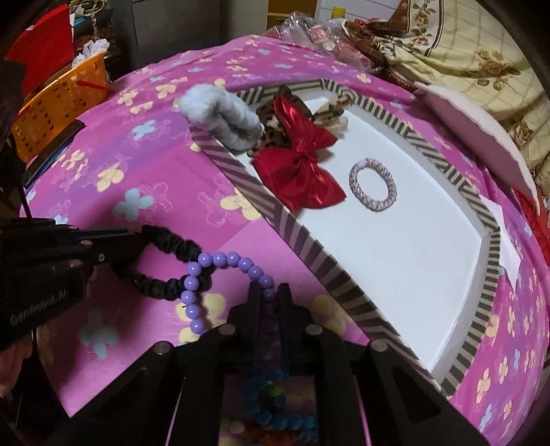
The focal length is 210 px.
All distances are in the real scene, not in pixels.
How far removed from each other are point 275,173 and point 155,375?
130mm

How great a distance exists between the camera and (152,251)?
0.469ft

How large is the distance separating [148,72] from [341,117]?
0.515m

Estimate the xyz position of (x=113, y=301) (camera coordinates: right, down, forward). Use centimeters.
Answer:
(-11.3, 5.0, 12.1)

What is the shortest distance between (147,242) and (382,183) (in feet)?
0.733

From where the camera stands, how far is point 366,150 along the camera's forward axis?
0.700 ft

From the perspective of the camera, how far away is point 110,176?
17.7 centimetres

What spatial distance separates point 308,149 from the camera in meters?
0.164

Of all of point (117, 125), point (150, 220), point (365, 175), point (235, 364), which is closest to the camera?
point (235, 364)

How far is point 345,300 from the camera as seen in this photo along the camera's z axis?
11.9cm

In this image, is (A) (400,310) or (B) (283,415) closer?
(B) (283,415)

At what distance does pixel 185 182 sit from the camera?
17.6cm

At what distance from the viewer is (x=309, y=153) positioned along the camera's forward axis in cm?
16.4

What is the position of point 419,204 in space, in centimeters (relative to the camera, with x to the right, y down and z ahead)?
(16.5, -3.3, 18.0)

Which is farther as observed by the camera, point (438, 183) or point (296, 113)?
point (438, 183)

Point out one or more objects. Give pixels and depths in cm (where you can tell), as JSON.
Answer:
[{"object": "bead bracelet", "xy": [206, 274]}, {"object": "scrunchie", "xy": [165, 264], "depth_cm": 13.9}, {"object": "box", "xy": [309, 247], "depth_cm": 12.1}, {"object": "bow", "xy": [299, 171], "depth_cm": 15.6}]

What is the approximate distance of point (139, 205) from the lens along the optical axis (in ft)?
0.531

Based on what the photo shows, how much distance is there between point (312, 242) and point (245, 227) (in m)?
0.060
